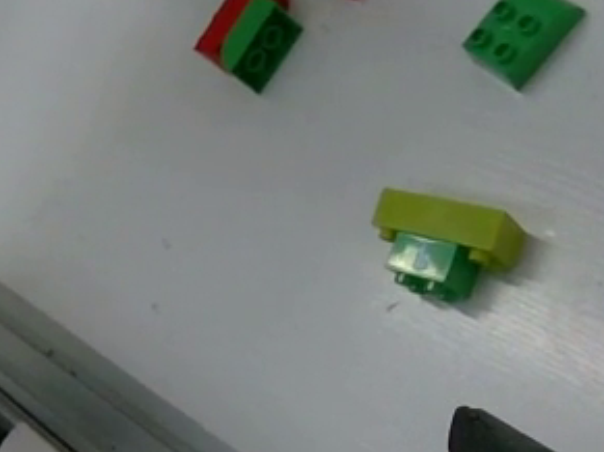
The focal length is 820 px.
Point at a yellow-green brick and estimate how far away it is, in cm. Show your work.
Location: (474, 227)
Opposite edges: (379, 205), (522, 248)
Apparent size = √((522 − 379)² + (248 − 205)²) = 149 px
Real size ≈ 6.9 cm
Distance = focal length × real size ÷ apparent size = 820 × 6.9 ÷ 149 = 38.0 cm
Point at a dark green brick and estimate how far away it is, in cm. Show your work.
Location: (262, 36)
Opposite edges: (236, 75), (281, 9)
Apparent size = √((281 − 236)² + (75 − 9)²) = 80 px
Real size ≈ 4.6 cm
Distance = focal length × real size ÷ apparent size = 820 × 4.6 ÷ 80 = 47.1 cm
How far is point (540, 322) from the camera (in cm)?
36.9
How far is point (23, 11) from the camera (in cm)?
65.7
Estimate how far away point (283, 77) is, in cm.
48.5
